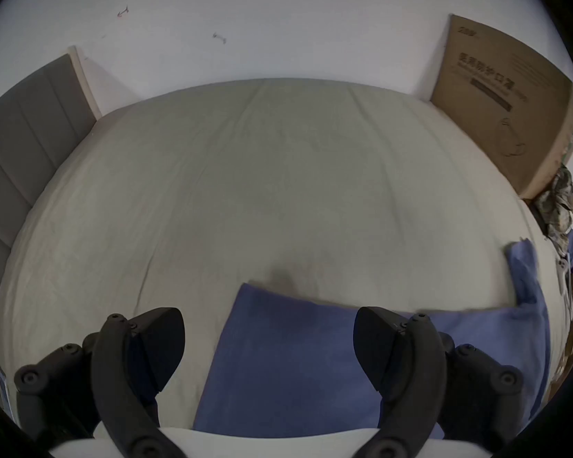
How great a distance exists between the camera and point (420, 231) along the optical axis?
0.245 metres

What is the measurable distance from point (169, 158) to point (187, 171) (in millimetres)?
84

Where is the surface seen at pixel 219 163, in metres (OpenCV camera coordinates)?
(-0.117, -0.116, 0.319)

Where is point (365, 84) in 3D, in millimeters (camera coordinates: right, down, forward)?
(309, -532, 565)

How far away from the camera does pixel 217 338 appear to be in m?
0.151

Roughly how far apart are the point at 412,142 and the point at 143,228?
0.611m

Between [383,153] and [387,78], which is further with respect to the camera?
[387,78]

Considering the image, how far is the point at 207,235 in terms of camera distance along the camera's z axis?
0.221 meters

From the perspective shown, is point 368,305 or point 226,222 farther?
point 226,222

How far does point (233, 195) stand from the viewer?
26.7 centimetres

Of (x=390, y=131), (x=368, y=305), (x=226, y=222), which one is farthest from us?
(x=390, y=131)

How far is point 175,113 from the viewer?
473 mm

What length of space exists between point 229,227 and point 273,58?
62.8cm

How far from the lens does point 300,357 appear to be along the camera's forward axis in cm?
14.7

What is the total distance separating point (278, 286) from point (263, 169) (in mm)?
199

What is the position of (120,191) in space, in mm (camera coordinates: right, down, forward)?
(-299, -65, 265)

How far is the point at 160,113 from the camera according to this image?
19.14 inches

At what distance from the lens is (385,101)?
0.510 m

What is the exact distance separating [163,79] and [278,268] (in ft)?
2.518

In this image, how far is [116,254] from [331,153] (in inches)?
15.63

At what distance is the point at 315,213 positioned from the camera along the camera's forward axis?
0.254 m

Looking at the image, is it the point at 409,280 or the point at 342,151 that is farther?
the point at 342,151

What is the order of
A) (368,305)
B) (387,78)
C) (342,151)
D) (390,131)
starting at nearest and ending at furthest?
(368,305)
(342,151)
(390,131)
(387,78)
